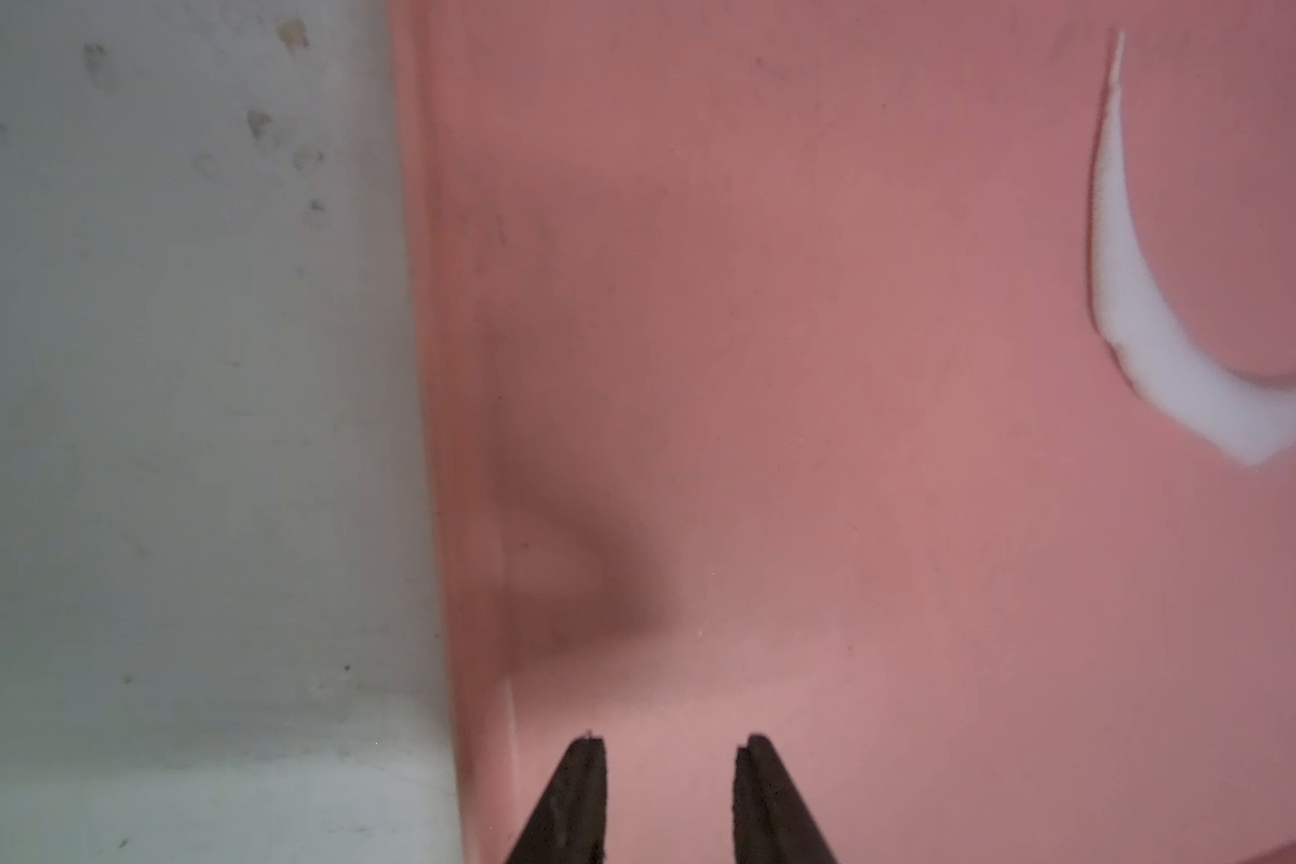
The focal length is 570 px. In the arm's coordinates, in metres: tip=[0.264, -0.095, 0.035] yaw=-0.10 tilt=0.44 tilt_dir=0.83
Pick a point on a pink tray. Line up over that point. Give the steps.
Pink tray: at (820, 500)
Where the gripper would land: (644, 681)
Offset right in the image ≈ 0.039 m
Offset up in the image ≈ 0.035 m
Image right, in the arm's axes = (cos(yaw), sin(yaw)) = (cos(-0.10), sin(-0.10)) = (0.995, -0.100)
Image up, in the arm's axes = (-sin(yaw), cos(yaw)) = (0.100, 0.995)
Move = offset right × image right + offset up × image up = 0.039 × (0.995, -0.100) + 0.035 × (0.100, 0.995) = (0.042, 0.031) m
New position = tip + move = (0.264, -0.095) + (0.042, 0.031) = (0.306, -0.064) m
Length of the move = √(0.042² + 0.031²) = 0.052 m
Lined up before the move (within 0.02 m)? 0.052 ≥ 0.02, so no
